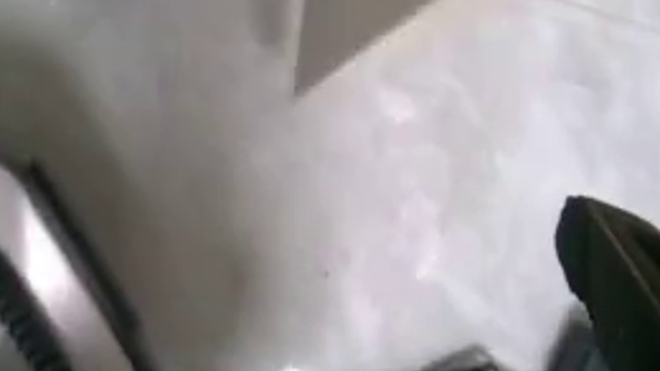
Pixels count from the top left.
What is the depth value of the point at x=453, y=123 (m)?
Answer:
0.719
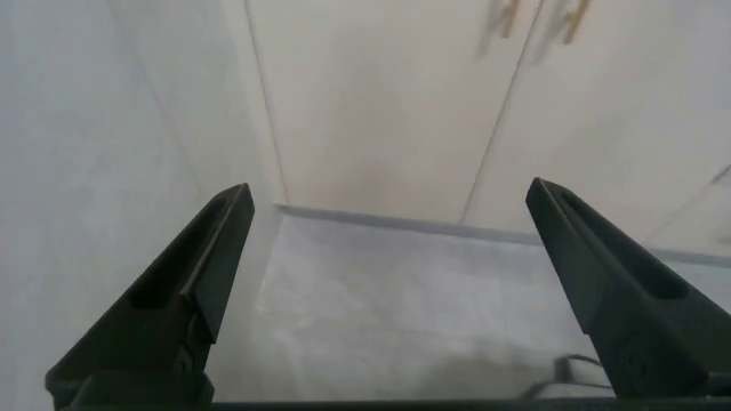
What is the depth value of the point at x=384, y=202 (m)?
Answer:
0.791
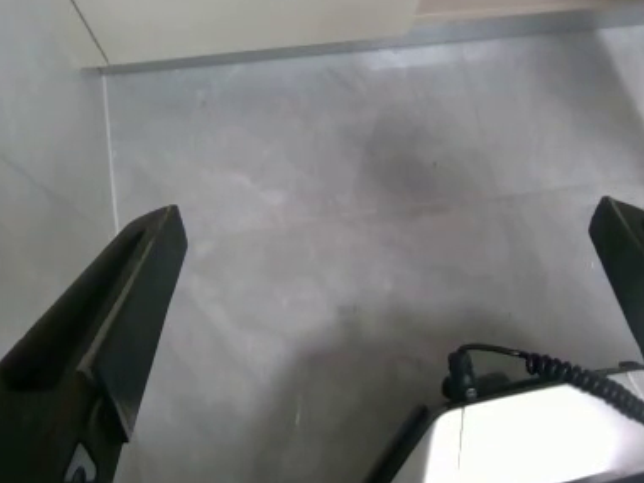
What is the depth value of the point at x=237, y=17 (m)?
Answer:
0.633
